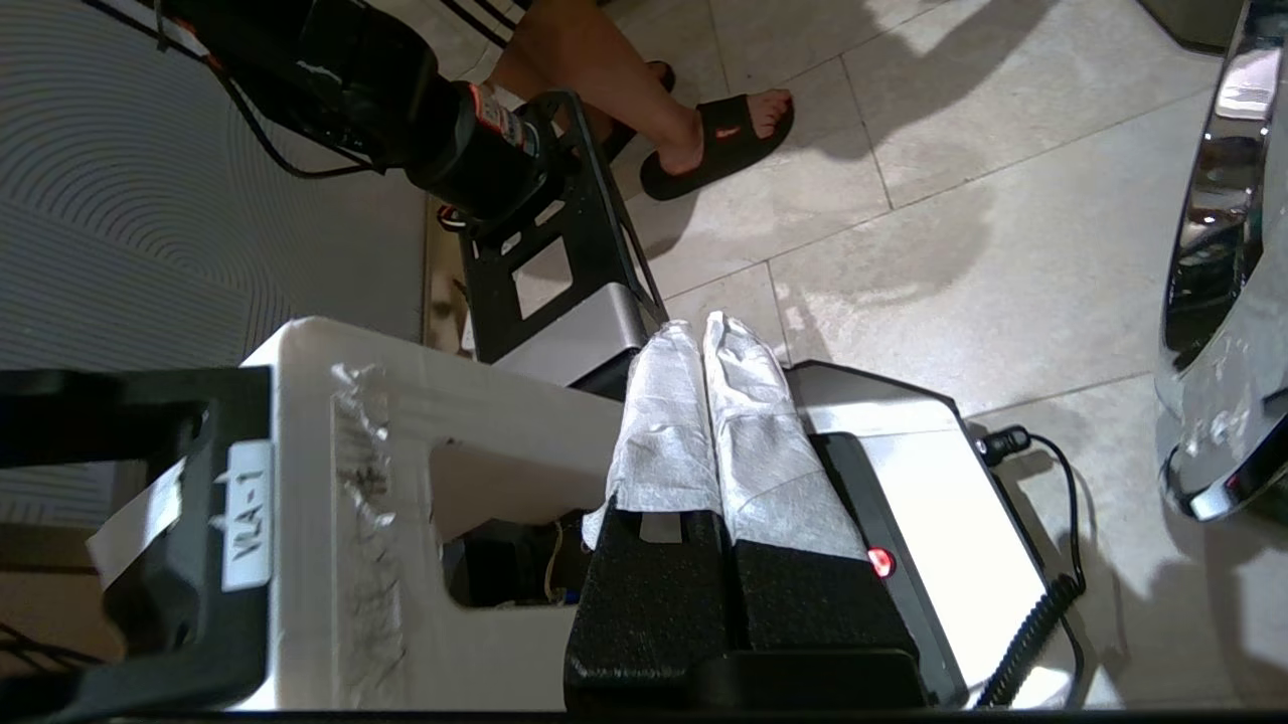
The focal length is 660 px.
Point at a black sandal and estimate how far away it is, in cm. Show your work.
Position in the image: (736, 149)
Opposite edges: (699, 104), (730, 174)
Size in the image = sqrt((730 - 699)^2 + (174 - 104)^2) = 77 px
Actual size ≈ 14.6 cm
Depth = focal length * actual size / size in the image = 660 * 14.6 / 77 = 125.1 cm
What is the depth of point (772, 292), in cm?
117.8
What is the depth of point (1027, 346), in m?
0.928
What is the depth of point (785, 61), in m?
1.365
